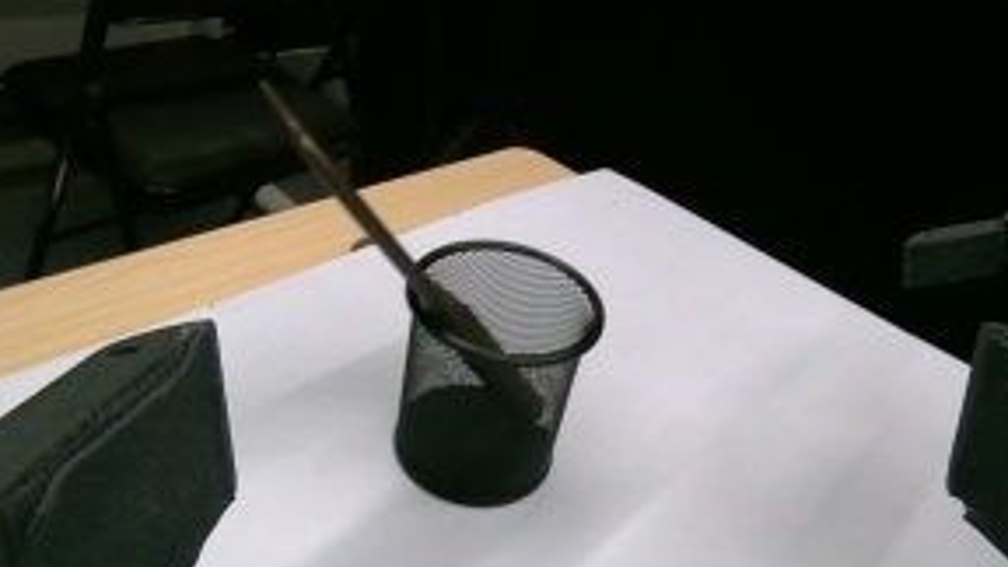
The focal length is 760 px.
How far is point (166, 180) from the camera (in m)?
0.988
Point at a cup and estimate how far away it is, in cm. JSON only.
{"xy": [488, 386], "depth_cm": 32.5}
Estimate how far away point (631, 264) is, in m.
0.585
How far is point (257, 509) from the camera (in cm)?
34.8
